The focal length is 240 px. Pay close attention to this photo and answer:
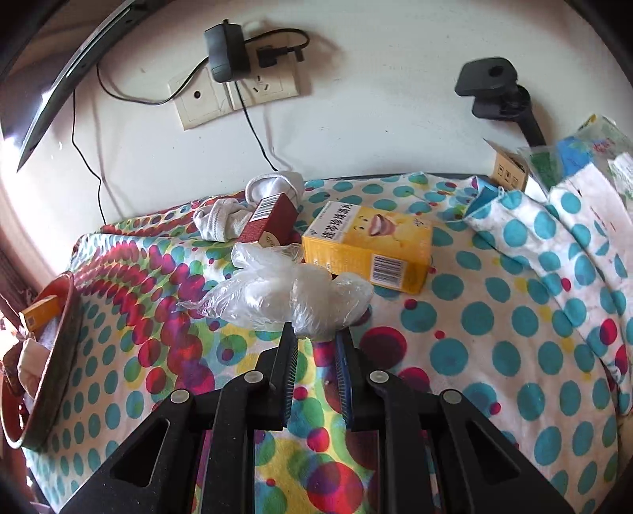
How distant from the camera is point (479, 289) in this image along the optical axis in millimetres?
148

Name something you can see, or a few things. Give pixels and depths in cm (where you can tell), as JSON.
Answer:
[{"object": "yellow box", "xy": [368, 245], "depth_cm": 15.1}, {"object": "red box", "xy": [271, 223], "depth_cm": 19.7}, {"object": "black clamp mount", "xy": [499, 91]}, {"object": "crumpled clear plastic bag", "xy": [284, 296]}, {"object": "charger", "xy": [227, 53]}, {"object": "dotted tablecloth", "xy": [474, 336], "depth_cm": 12.6}]

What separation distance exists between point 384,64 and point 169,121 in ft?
0.986

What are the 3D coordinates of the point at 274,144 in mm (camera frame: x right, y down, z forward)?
(-55, -164, 291)

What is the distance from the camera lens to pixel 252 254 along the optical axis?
129mm

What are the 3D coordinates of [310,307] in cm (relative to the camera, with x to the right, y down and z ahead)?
(-0.2, 1.8, 11.0)

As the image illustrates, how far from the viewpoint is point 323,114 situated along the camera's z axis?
25.5 centimetres

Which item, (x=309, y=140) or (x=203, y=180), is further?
(x=203, y=180)

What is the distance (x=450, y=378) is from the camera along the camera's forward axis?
11.3 centimetres

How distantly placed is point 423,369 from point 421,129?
0.275 metres

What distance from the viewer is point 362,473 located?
0.267ft

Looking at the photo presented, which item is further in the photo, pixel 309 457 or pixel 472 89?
pixel 472 89

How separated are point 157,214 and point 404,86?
42.6 centimetres

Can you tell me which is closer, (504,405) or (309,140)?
(504,405)

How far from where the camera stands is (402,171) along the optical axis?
29.5 cm

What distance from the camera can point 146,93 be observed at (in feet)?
0.728

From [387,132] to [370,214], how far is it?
0.541 ft

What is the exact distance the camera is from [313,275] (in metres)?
0.114
